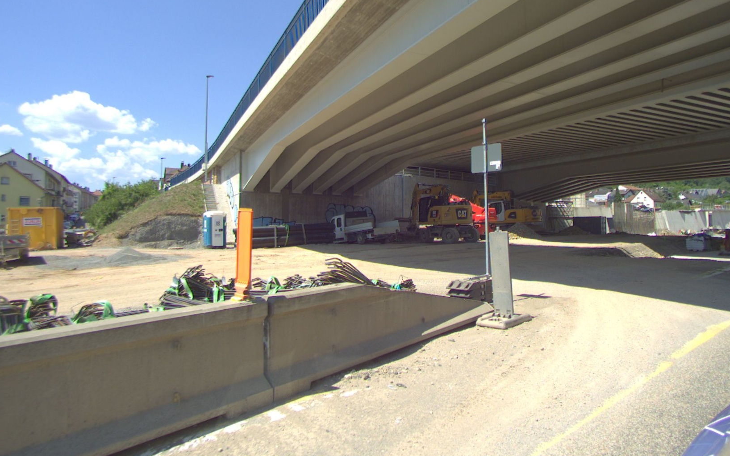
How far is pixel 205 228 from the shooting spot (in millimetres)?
27949

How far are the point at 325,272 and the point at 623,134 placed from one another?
26.6 metres

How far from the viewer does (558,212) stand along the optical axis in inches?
2214

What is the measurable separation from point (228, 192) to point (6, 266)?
18381mm

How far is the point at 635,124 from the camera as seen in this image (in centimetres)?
2800

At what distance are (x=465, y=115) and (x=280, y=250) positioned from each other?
1156 centimetres

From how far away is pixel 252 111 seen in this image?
72.4 feet

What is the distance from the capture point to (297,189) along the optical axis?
3381 cm

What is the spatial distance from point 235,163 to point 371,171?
9.91m

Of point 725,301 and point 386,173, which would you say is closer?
point 725,301

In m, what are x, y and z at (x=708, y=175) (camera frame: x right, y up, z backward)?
(31.32, 4.66, -40.38)

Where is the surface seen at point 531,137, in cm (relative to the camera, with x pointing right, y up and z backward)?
(1219, 635, -3217)

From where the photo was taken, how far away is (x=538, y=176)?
154 feet

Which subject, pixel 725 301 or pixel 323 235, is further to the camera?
pixel 323 235

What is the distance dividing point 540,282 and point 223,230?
22285 mm

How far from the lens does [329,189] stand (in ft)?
117

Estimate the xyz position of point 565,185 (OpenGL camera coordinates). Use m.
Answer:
(22.64, 4.58, -49.94)

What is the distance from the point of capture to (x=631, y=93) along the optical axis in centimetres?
1583

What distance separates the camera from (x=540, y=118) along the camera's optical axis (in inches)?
775

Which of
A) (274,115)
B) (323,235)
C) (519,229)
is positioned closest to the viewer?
(274,115)

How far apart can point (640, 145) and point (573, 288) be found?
33198 mm

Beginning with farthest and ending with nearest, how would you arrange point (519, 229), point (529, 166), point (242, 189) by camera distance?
point (529, 166) > point (519, 229) > point (242, 189)

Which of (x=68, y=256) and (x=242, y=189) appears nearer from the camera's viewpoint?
(x=68, y=256)
